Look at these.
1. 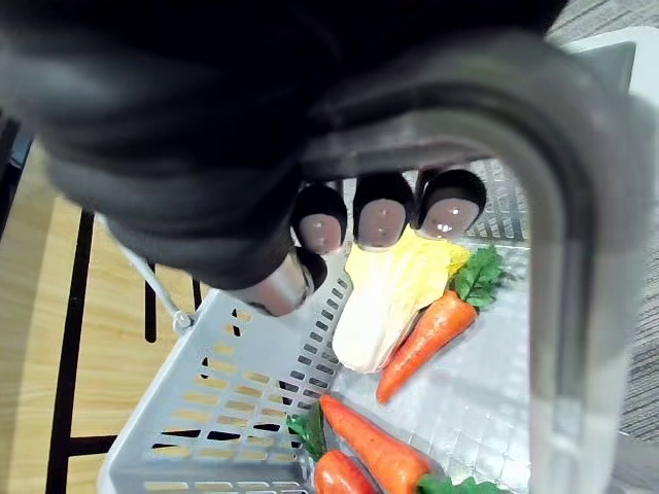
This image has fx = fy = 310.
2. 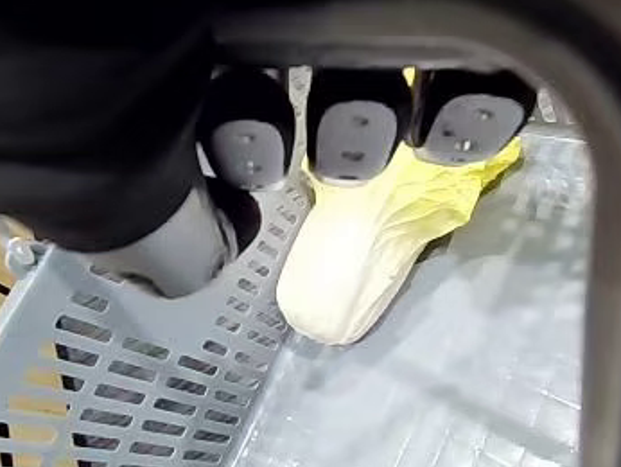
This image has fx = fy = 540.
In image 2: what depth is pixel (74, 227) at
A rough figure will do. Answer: 3 inches from the camera.
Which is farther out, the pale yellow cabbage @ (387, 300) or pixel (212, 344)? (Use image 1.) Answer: The pale yellow cabbage @ (387, 300).
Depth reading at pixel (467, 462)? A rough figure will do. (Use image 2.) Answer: Close to 12 inches.
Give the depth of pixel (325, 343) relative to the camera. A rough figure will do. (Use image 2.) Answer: 14 inches, roughly.
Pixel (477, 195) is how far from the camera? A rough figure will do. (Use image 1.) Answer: Around 4 inches.
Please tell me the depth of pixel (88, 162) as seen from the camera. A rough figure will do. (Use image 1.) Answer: Roughly 2 inches from the viewpoint.
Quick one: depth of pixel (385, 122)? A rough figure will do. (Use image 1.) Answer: Roughly 2 inches from the viewpoint.
